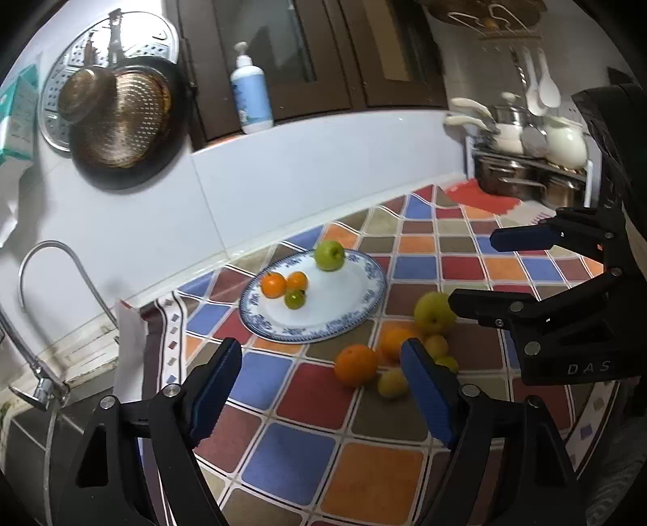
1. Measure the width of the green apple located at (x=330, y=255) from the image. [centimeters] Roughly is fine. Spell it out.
five centimetres
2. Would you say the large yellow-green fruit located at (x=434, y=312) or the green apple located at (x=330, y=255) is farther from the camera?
the green apple
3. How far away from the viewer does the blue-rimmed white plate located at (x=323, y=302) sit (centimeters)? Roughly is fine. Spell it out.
thirty-four centimetres
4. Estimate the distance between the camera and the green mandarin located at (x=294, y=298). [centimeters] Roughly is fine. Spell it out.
thirty-three centimetres
